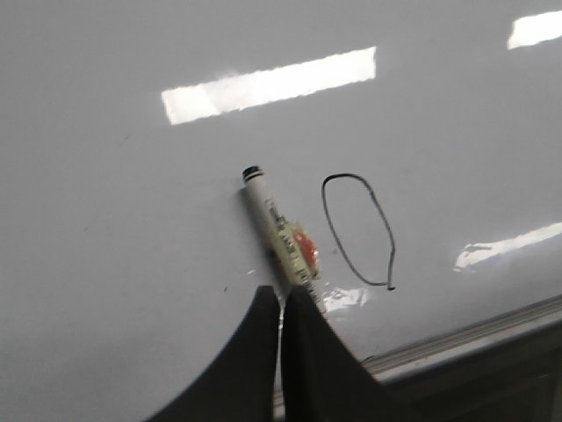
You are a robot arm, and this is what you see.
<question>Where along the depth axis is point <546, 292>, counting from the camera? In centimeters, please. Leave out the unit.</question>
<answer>33.7</answer>
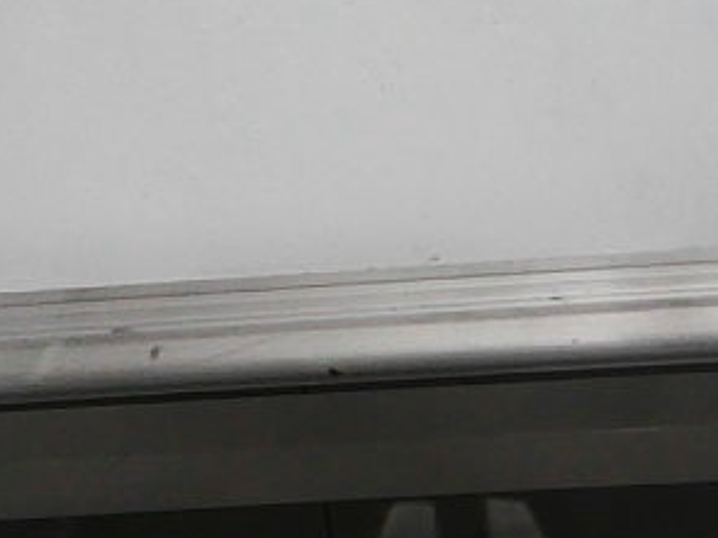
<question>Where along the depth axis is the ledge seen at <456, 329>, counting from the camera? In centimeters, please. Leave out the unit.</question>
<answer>22.4</answer>
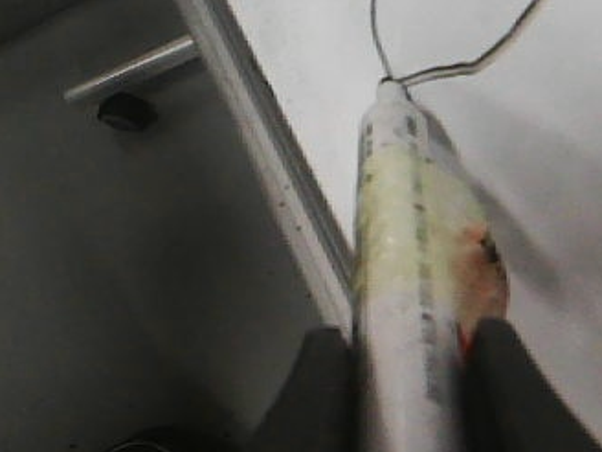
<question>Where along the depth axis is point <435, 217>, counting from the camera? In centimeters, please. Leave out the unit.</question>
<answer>12.7</answer>
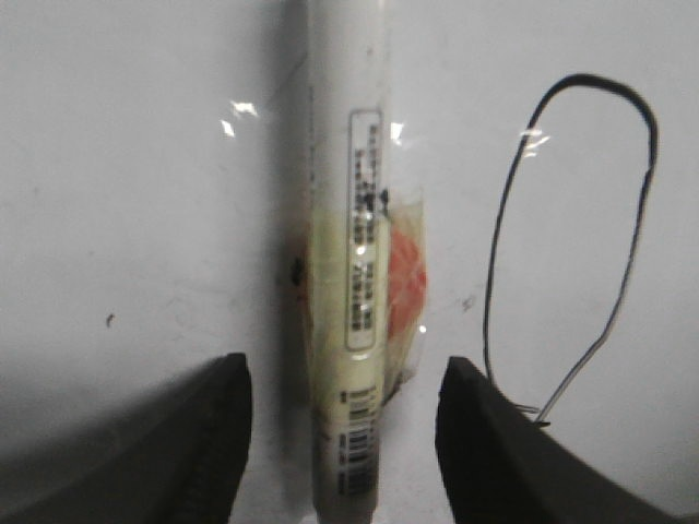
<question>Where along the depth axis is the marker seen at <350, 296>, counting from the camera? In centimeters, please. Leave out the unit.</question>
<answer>9.8</answer>
